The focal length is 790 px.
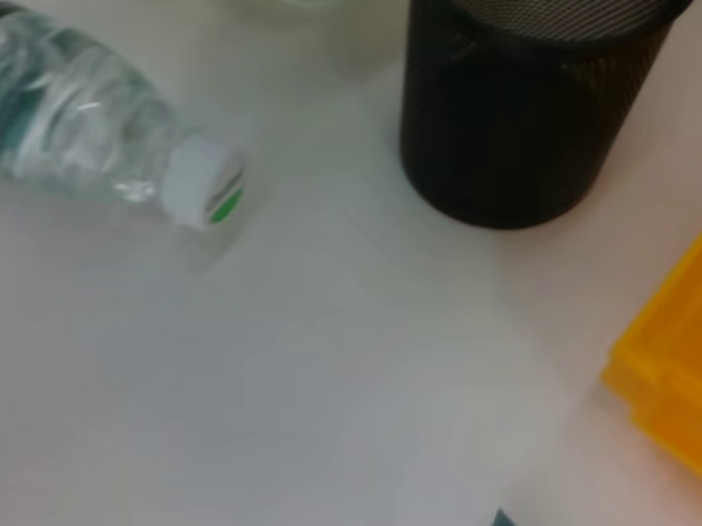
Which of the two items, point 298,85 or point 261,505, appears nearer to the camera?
point 261,505

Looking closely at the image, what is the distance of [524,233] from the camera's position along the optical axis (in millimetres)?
300

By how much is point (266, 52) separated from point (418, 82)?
102 millimetres

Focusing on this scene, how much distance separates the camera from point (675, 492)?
0.842 ft

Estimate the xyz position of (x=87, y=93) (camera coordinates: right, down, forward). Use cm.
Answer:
(-9.1, -5.9, 27.4)

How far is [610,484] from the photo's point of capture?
0.258 meters

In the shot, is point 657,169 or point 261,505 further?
point 657,169

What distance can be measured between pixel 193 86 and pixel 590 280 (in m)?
0.180

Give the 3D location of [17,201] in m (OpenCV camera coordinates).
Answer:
(-0.132, -0.025, 0.313)

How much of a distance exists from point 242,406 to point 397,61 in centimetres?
16.1

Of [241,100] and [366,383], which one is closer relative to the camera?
[366,383]

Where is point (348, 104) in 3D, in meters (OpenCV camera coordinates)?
(-0.001, -0.066, 0.330)

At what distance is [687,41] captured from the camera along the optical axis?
338mm

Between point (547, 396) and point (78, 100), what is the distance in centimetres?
19.1

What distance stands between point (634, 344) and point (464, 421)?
0.074 meters

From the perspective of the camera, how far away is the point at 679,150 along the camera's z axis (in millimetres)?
315

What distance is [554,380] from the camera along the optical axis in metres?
0.275

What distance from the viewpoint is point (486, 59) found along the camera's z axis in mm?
233

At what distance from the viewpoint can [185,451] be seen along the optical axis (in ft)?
0.877

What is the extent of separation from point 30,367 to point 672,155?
255 millimetres

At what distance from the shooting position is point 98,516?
25.9 centimetres
